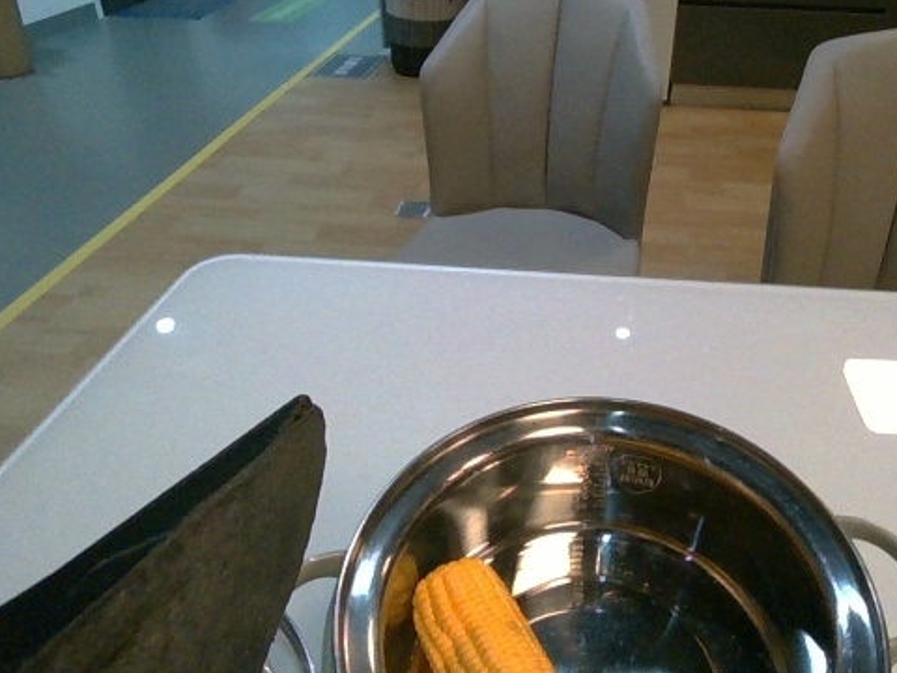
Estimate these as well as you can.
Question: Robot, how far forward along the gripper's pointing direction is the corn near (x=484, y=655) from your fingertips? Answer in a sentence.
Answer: The approach depth from the fingertips to the corn near (x=484, y=655) is about 12.1 centimeters.

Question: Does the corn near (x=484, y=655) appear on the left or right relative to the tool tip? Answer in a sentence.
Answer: To grasp the corn near (x=484, y=655), the jaws have to slide left.

